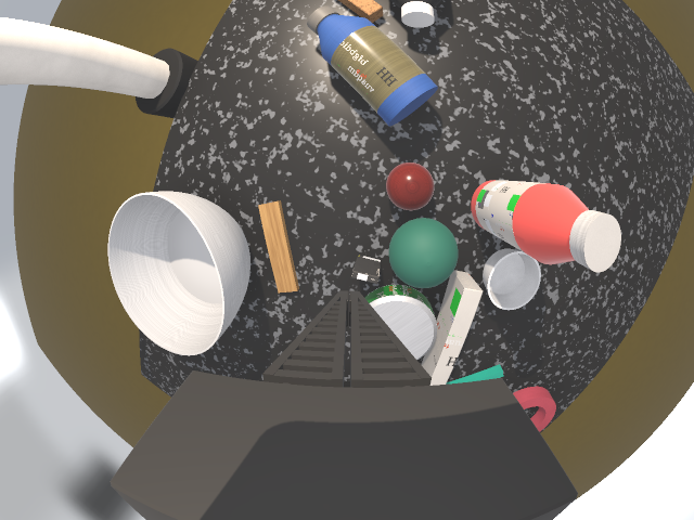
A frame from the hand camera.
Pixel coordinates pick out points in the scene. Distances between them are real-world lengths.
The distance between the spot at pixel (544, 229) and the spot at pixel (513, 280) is 6.1 inches.
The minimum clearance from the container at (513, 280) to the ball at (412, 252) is 1.6 inches.
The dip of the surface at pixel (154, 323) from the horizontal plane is 86°.
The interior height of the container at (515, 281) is 1.0 inches.
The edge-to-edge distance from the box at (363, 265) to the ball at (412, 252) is 0.4 inches.
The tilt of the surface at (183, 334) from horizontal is 83°.
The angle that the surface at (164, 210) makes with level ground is 71°.
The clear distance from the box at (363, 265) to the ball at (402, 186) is 2.3 inches.
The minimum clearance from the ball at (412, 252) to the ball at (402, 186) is 0.3 inches.
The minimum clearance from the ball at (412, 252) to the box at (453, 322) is 0.5 inches.
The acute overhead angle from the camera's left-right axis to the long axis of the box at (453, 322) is 82°.
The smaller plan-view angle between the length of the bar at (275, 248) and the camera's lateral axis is 81°.
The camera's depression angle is 71°.
